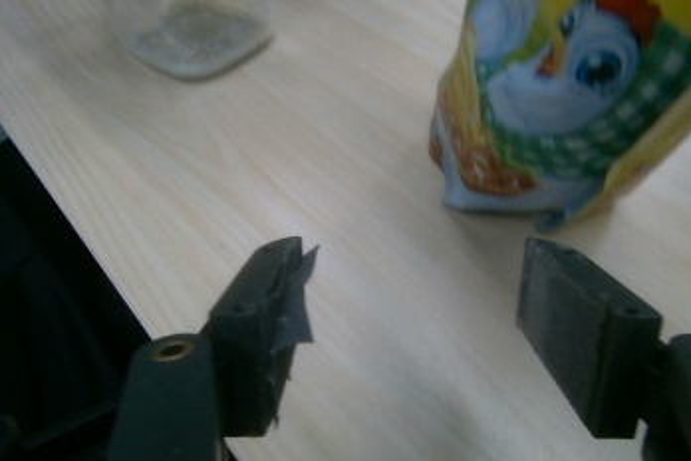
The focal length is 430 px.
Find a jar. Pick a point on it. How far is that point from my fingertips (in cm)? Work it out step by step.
Where the fingertips would meet: at (406, 263), depth ≈ 11.2 cm
Jar: at (189, 36), depth ≈ 24.4 cm
Forward = object depth − fingertip depth = 24.4 − 11.2 = 13.2 cm
Right of the fingertips ≈ -11.3 cm
Down from the fingertips ≈ -12.1 cm
Straight-line distance = √(forward² + right² + down²) = √(13.2² + (-11.3)² + (-12.1)²) = 21.2 cm
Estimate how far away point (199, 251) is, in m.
0.17
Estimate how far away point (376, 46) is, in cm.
25.0
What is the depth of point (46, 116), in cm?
21.4
